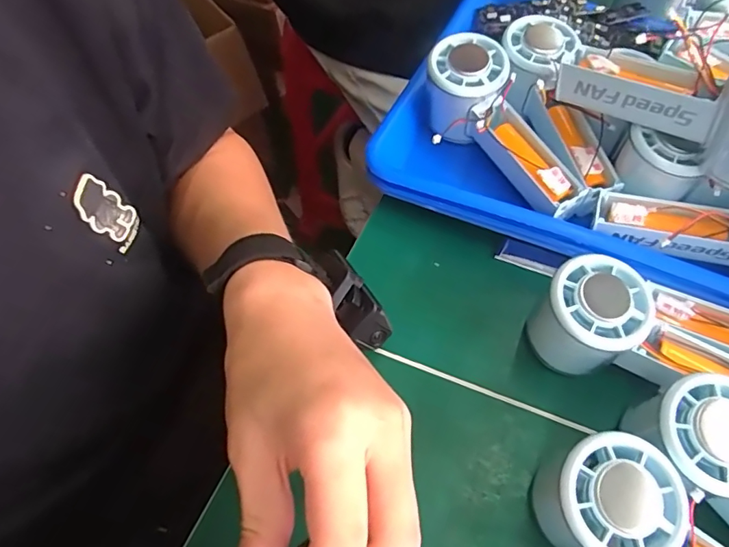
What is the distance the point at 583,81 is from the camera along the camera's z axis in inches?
12.03

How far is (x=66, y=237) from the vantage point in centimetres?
24.2

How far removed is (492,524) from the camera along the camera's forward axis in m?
0.26

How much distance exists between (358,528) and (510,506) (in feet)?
0.45

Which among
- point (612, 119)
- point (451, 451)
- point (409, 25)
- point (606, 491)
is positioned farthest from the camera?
point (409, 25)

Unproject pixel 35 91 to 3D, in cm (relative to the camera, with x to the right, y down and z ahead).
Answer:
(-13.0, -7.2, 21.5)

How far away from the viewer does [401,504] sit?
18.0 cm

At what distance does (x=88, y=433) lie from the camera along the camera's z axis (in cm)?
31.4

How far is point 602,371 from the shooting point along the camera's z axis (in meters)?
0.29

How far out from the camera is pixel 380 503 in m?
0.18

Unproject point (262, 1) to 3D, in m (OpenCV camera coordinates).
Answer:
(-0.232, -0.634, 1.205)

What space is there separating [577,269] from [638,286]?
0.04 metres

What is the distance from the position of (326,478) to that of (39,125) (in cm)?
18.3

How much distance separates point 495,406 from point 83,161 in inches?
9.92

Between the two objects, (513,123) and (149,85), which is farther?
(513,123)

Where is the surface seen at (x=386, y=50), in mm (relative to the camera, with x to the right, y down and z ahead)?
(31, -279, 630)

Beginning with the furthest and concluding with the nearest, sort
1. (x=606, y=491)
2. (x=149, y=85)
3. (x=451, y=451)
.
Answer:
(x=451, y=451) → (x=149, y=85) → (x=606, y=491)

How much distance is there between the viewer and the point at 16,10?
202mm

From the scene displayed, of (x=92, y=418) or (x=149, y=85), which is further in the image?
(x=92, y=418)

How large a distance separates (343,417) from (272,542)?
2.34 inches

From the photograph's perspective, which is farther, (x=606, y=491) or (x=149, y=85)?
(x=149, y=85)

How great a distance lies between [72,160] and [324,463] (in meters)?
0.17

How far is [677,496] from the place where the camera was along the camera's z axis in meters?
0.21
